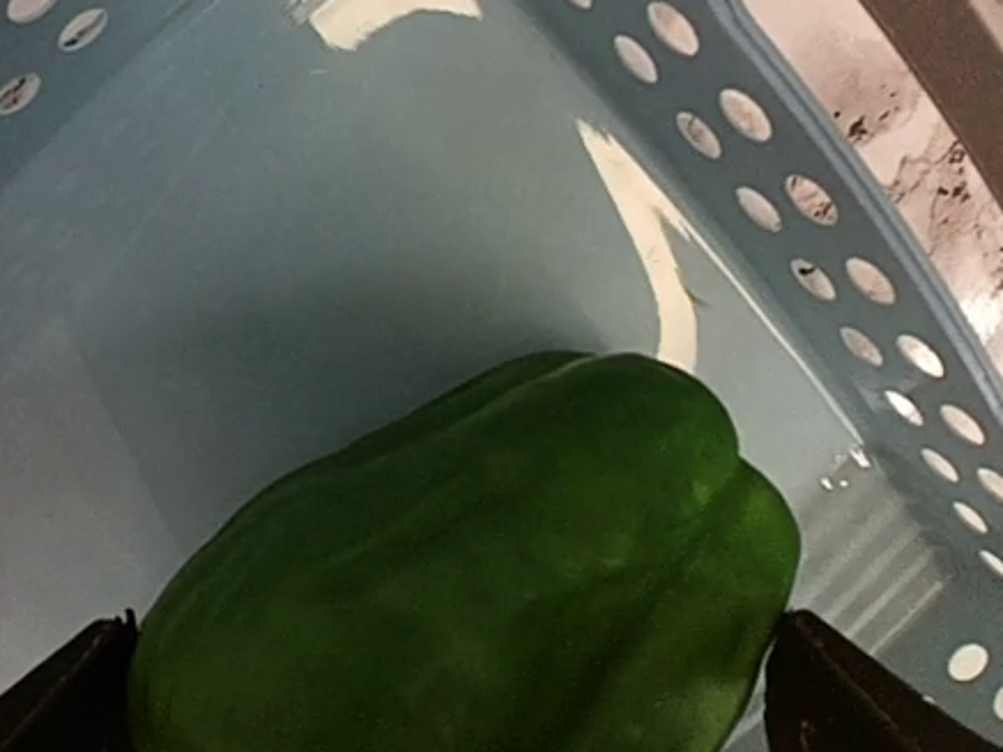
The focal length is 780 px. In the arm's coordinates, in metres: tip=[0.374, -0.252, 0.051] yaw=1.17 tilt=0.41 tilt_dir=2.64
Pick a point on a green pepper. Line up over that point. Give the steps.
Green pepper: pixel (514, 596)
Where the gripper would land: (452, 669)
Error right in the image ≈ 0.007 m
Error up in the image ≈ 0.018 m
Image right, in the arm's axes = (cos(yaw), sin(yaw)) = (cos(1.17), sin(1.17)) = (0.390, 0.921)
Image up, in the arm's axes = (-sin(yaw), cos(yaw)) = (-0.921, 0.390)
Move = error right × image right + error up × image up = 0.007 × (0.390, 0.921) + 0.018 × (-0.921, 0.390) = (-0.014, 0.013) m
New position = tip + move = (0.374, -0.252) + (-0.014, 0.013) = (0.360, -0.239) m
Length of the move = √((-0.014)² + 0.013²) = 0.019 m
Lined up to begin with (within 0.02 m)? 0.019 < 0.02, so yes
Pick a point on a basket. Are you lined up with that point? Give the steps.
Basket: pixel (203, 79)
Where the gripper would land: (452, 669)
Error right in the image ≈ -0.040 m
Error up in the image ≈ 0.085 m
Image right, in the arm's axes = (cos(yaw), sin(yaw)) = (cos(1.17), sin(1.17)) = (0.390, 0.921)
Image up, in the arm's axes = (-sin(yaw), cos(yaw)) = (-0.921, 0.390)
Move = error right × image right + error up × image up = -0.040 × (0.390, 0.921) + 0.085 × (-0.921, 0.390) = (-0.094, -0.004) m
New position = tip + move = (0.374, -0.252) + (-0.094, -0.004) = (0.280, -0.256) m
Length of the move = √((-0.094)² + (-0.004)²) = 0.094 m
Lined up (within 0.02 m)? 0.094 ≥ 0.02, so no
